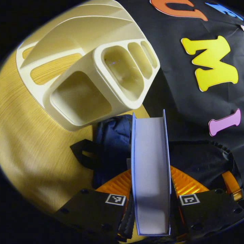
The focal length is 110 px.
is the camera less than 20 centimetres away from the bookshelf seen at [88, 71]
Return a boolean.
True

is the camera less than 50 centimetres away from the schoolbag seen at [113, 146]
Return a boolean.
True

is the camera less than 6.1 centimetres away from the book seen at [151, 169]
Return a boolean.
False

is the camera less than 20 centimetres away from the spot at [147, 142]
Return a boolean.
True

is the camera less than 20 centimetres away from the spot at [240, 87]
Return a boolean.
False

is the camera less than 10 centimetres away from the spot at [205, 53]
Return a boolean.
False

